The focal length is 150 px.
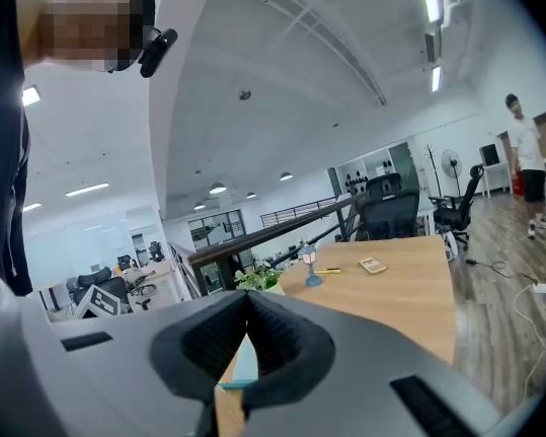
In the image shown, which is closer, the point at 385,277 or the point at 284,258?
the point at 385,277

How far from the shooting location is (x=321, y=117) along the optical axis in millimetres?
3666

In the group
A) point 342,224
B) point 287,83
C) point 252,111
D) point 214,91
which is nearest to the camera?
point 342,224

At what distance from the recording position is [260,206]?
6832 mm

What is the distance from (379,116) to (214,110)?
4.79 m

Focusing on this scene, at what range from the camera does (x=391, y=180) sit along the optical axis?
100.7 cm

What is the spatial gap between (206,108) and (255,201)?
184.32 inches

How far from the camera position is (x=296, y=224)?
1149 mm

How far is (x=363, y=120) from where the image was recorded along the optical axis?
4090mm

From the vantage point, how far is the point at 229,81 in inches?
76.87

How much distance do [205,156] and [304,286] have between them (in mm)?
4137

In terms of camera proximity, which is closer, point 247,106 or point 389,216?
point 389,216

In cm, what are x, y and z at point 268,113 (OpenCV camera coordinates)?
(-3.3, -237.2, 303.3)

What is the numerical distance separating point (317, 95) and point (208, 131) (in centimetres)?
260.7

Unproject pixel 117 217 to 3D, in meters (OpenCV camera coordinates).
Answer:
(-4.743, -0.011, 3.256)

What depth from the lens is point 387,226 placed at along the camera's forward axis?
118.4 centimetres

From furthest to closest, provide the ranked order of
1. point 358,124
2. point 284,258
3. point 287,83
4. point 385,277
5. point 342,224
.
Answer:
point 358,124 > point 287,83 > point 342,224 > point 284,258 > point 385,277

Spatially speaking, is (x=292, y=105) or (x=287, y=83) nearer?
(x=287, y=83)

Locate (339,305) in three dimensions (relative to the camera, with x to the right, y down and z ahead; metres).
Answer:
(0.235, 0.295, 0.472)

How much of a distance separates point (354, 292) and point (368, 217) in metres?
0.92

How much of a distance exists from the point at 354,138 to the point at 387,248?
5244 millimetres

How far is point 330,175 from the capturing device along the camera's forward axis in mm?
6080

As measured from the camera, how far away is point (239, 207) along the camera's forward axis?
21.460 feet
